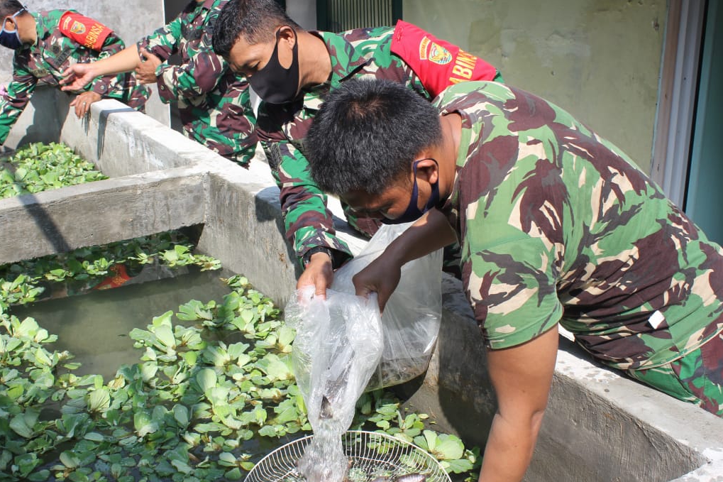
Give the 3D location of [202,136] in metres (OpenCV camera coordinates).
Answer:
(-1.10, -0.72, 5.23)

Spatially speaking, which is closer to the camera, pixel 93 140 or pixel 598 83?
pixel 598 83

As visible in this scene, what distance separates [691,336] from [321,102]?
1.50 metres

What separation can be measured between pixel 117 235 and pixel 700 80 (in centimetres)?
348

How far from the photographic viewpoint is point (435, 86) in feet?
8.68

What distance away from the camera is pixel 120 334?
4092 millimetres

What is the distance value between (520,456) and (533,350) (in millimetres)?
261

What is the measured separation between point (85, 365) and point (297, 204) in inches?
60.1

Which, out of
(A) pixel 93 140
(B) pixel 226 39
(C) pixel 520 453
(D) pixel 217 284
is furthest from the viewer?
(A) pixel 93 140

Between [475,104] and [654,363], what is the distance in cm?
89

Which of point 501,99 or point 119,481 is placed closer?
point 501,99

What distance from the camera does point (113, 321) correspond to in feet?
14.0

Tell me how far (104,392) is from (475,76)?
2.10 m

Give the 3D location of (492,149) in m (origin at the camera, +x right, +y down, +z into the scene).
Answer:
(0.28, -0.20, 1.66)

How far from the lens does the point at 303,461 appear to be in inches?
101

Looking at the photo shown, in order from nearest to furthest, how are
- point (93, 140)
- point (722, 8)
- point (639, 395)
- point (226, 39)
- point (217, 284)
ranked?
point (639, 395) < point (226, 39) < point (722, 8) < point (217, 284) < point (93, 140)

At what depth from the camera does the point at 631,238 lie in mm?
1823

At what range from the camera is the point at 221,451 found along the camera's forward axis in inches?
121

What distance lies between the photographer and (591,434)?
92.7 inches

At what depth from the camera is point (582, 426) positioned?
2.38m

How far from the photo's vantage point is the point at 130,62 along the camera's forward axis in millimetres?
5412

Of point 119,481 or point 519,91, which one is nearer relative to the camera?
point 519,91

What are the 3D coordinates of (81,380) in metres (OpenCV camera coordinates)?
(-1.31, 0.66, 3.55)
